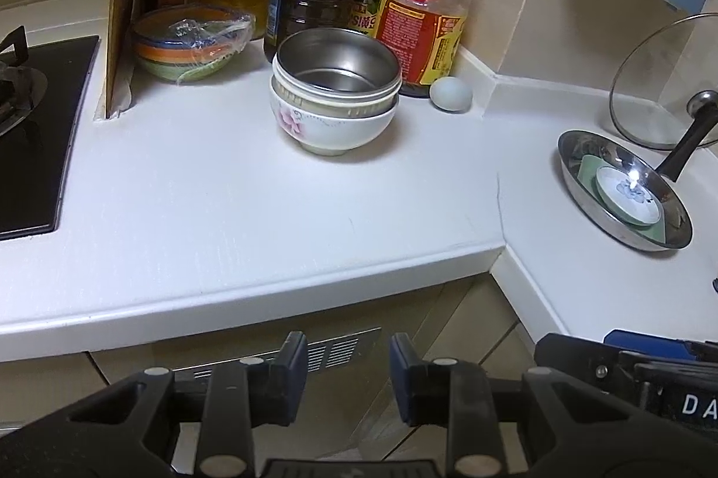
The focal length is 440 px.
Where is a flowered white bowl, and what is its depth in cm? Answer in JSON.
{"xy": [330, 124], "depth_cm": 35.4}
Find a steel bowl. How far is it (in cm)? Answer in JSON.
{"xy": [337, 66], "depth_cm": 41.5}
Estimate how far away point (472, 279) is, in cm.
46.1
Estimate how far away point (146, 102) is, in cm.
43.3
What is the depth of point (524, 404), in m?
0.087
